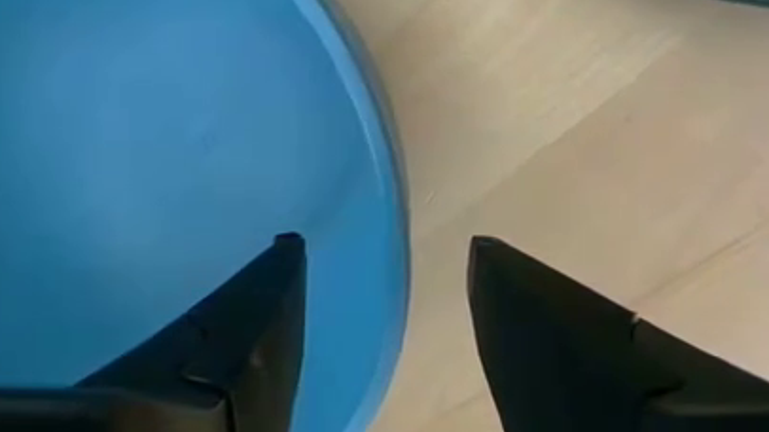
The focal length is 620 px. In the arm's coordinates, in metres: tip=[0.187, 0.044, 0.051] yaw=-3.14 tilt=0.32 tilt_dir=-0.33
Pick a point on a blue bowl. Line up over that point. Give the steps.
Blue bowl: at (78, 135)
Going straight down, the gripper lands at: (367, 264)
Offset right in the picture ≈ -0.094 m
Offset up in the picture ≈ 0.009 m
Picture right, in the arm's axes = (cos(yaw), sin(yaw)) = (cos(-3.14), sin(-3.14)) = (-1.000, -0.002)
Picture up, in the arm's axes = (-sin(yaw), cos(yaw)) = (0.002, -1.000)
Move = offset right × picture right + offset up × picture up = -0.094 × (-1.000, -0.002) + 0.009 × (0.002, -1.000) = (0.094, -0.009) m
Target = tip + move = (0.187, 0.044) + (0.094, -0.009) = (0.281, 0.035) m
Length of the move = √(0.094² + (-0.009)²) = 0.094 m
Lined up before the move (within 0.02 m)? 0.094 ≥ 0.02, so no
